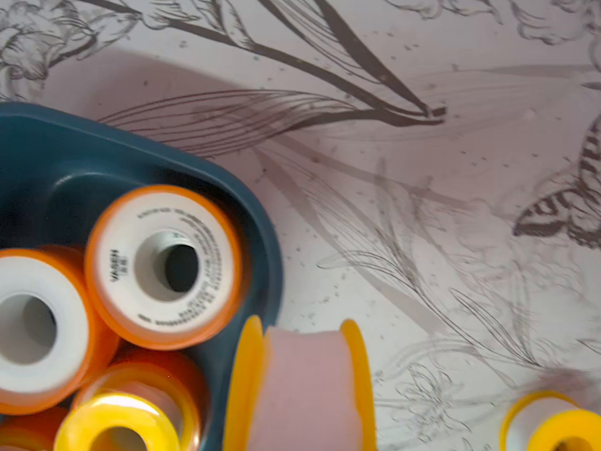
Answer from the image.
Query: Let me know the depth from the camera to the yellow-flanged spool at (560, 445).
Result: 21.4cm.
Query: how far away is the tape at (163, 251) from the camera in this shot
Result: 18.7cm.
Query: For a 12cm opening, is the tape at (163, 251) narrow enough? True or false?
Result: True.
